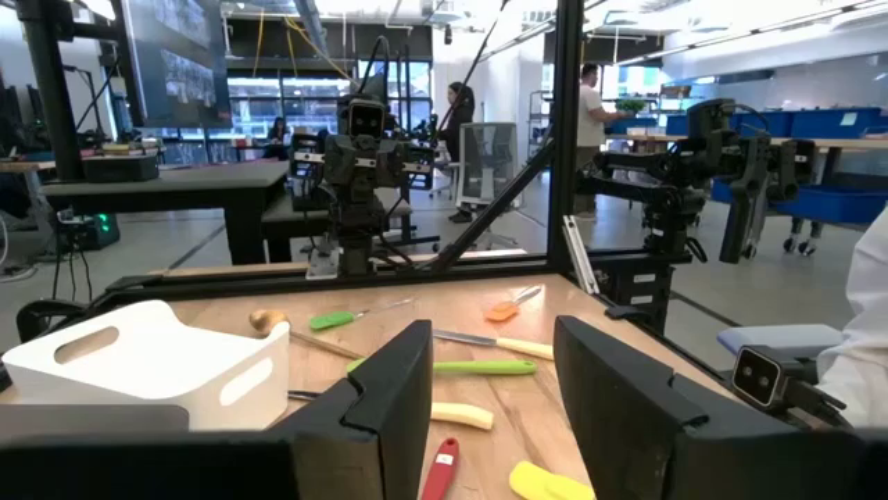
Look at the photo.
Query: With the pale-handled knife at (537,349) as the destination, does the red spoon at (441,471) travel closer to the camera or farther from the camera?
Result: farther
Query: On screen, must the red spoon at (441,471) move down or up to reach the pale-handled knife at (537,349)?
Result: up
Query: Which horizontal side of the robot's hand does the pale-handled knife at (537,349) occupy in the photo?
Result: right
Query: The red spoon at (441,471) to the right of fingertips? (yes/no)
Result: no
